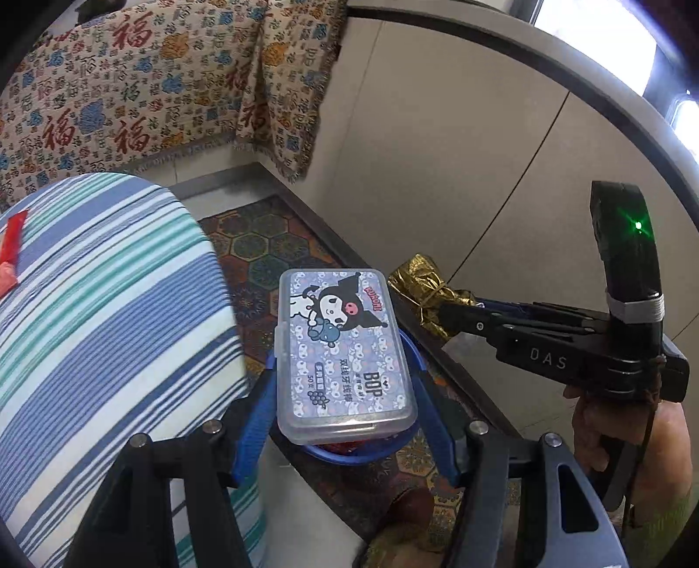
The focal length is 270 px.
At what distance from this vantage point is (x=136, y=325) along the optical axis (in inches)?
5.38

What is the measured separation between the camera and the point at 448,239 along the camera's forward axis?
514 mm

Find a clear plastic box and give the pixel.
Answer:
(344, 349)

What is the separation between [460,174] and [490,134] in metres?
0.102

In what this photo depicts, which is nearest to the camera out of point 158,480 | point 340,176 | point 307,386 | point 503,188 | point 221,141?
point 158,480

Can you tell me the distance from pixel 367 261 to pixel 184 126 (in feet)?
2.445

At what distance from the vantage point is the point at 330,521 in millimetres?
431

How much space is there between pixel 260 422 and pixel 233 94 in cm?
97.7

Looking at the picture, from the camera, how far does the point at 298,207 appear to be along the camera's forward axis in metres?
0.934

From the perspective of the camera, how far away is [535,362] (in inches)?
3.56

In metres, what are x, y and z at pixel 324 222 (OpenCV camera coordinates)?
(-0.065, -0.255, 0.825)

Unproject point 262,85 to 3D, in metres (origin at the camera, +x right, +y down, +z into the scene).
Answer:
(-0.259, -0.682, 0.605)

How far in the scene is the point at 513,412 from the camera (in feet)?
1.753

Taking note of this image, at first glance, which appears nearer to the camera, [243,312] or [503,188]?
[503,188]

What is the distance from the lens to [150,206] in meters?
0.204

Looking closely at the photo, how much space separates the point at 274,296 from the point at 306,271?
2.020 feet

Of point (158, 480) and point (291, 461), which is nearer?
point (158, 480)

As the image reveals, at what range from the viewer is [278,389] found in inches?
4.24
